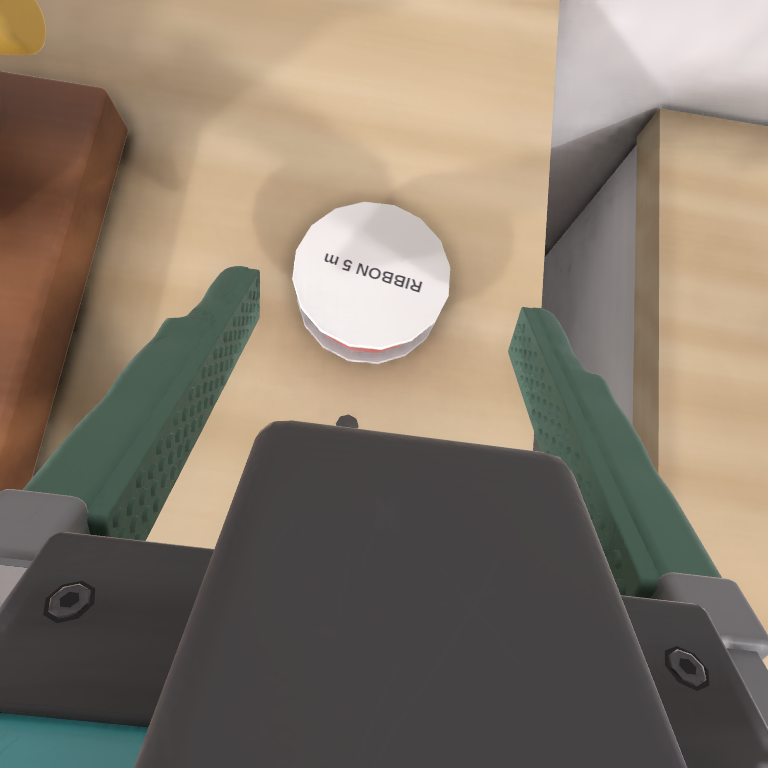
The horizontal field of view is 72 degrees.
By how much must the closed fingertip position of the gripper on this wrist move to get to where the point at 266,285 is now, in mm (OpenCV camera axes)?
(-50, -18, 50)

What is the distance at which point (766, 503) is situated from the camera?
0.29 metres

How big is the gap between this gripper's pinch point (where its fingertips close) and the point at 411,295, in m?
0.03

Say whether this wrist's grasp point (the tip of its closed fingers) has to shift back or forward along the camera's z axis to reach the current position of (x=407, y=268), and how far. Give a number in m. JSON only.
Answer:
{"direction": "forward", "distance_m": 0.032}

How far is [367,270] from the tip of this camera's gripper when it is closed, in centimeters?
3.7

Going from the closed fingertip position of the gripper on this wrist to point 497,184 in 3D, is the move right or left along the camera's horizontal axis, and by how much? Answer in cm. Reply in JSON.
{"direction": "right", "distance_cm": 4.9}

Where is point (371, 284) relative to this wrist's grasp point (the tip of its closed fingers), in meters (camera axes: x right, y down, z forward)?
(-0.006, -0.014, 0.030)

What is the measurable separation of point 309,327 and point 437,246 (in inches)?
2.35

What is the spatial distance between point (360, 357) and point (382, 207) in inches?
2.32

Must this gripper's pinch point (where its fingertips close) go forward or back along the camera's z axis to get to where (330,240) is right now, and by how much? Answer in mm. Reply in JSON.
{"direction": "forward", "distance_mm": 33}

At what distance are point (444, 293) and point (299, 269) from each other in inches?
2.16

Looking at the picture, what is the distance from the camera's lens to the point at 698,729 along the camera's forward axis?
2.09 inches

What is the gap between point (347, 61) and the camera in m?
0.24

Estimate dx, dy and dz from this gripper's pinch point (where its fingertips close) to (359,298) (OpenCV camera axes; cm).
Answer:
(-1.1, -0.9, 2.8)

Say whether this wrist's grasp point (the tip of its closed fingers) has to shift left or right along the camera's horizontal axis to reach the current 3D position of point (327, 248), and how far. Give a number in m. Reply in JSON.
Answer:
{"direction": "left", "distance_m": 0.023}

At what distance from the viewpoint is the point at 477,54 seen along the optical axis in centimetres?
25.1

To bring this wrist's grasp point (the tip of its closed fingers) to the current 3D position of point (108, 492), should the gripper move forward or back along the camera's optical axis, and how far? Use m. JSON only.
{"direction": "back", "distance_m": 0.086}

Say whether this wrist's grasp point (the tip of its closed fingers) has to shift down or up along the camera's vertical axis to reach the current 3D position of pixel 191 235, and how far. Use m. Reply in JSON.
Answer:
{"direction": "up", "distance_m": 0.039}

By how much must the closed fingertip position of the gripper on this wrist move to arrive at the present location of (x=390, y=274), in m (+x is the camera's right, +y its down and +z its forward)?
(0.001, -0.018, 0.031)

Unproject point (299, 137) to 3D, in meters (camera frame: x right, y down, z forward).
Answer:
(-0.037, -0.109, 0.234)
